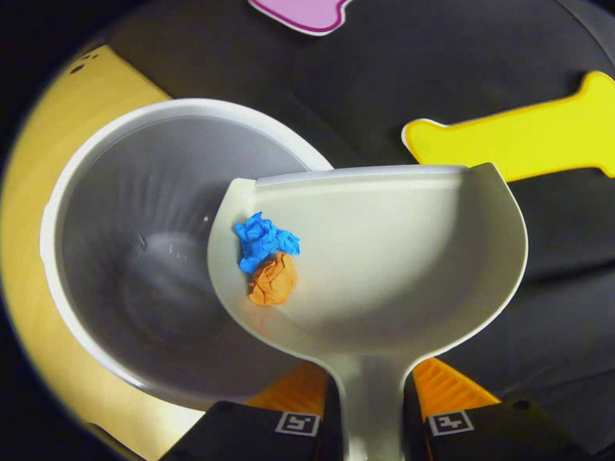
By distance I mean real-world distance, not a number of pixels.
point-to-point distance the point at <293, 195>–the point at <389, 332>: 12 centimeters
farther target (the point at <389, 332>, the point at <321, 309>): the point at <321, 309>
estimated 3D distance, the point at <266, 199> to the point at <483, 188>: 16 centimeters
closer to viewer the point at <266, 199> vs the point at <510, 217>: the point at <510, 217>
